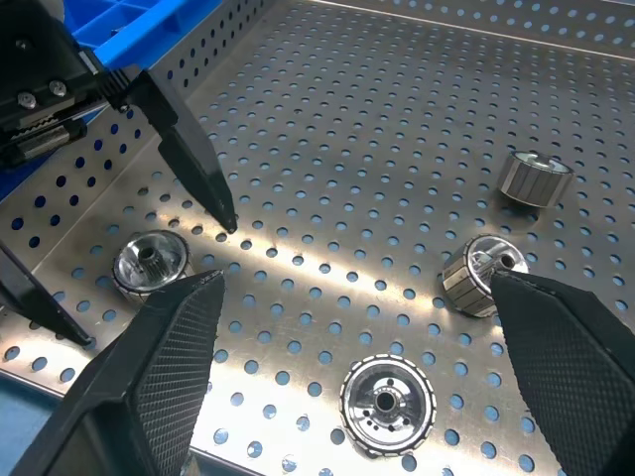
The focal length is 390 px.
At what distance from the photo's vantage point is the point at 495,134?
298mm

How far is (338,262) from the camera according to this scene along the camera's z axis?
223 millimetres

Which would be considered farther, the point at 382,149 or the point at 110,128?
the point at 382,149

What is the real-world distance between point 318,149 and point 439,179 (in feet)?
0.28

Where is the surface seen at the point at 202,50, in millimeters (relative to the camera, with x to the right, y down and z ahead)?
(-85, -146, 302)

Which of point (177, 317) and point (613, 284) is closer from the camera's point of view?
point (177, 317)

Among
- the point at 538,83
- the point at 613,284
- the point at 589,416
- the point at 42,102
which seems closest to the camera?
the point at 589,416

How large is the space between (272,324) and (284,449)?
0.06m

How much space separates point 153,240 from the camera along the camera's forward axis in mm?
195

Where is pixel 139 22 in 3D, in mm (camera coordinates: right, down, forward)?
(-110, -138, 248)

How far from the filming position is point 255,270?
21.7 centimetres

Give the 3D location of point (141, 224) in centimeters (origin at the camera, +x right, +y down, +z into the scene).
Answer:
(-10.1, -0.8, 23.1)

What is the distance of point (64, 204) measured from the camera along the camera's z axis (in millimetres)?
218

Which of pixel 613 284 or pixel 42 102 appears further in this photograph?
pixel 613 284

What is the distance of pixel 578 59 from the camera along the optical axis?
36.8 centimetres

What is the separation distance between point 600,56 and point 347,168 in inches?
11.80

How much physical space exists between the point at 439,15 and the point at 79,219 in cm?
37.4

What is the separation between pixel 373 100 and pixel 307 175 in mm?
102

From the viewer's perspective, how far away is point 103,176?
0.787 feet

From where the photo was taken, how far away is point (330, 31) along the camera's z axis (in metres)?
0.38

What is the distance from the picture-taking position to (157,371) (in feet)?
0.21

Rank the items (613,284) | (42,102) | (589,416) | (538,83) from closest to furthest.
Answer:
(589,416) < (42,102) < (613,284) < (538,83)

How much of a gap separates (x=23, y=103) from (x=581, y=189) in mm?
316
